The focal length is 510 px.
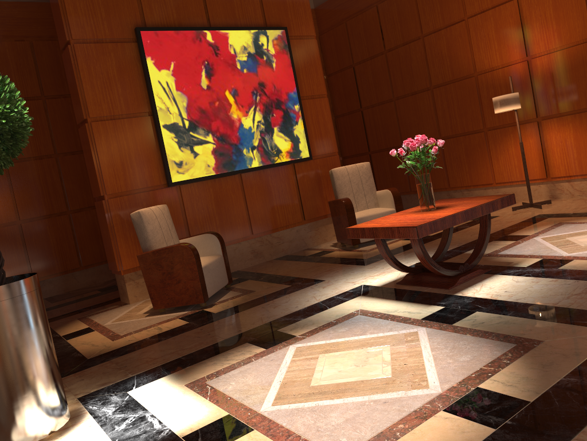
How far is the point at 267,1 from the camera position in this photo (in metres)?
6.49

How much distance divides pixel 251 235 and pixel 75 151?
2.97m

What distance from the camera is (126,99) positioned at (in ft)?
17.7

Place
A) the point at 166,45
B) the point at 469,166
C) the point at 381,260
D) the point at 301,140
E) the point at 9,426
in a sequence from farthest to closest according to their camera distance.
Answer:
the point at 469,166
the point at 301,140
the point at 166,45
the point at 381,260
the point at 9,426

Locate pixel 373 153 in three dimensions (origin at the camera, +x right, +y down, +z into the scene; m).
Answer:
(1.45, -0.84, 9.22)

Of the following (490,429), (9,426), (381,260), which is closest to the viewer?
(490,429)

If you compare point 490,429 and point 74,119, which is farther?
point 74,119

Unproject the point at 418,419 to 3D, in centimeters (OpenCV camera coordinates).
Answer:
(49, 86, 200)

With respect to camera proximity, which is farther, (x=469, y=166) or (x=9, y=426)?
(x=469, y=166)

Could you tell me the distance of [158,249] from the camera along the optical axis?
15.0 ft

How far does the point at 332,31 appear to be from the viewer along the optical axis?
31.0ft

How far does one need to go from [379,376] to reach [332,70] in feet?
26.0

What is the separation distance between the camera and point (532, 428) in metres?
1.80

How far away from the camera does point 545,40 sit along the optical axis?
6367 mm

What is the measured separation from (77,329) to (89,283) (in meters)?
2.69

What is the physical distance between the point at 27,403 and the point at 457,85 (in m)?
6.81

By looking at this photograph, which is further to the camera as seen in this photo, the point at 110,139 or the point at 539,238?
the point at 110,139

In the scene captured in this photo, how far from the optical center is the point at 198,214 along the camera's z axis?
5776 millimetres

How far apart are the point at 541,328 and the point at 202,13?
4.97 metres

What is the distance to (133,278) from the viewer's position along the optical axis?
5.36m

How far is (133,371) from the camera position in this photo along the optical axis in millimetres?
3229

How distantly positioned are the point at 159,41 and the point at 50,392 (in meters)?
4.05

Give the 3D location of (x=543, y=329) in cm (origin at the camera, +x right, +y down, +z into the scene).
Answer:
(129, 67, 262)
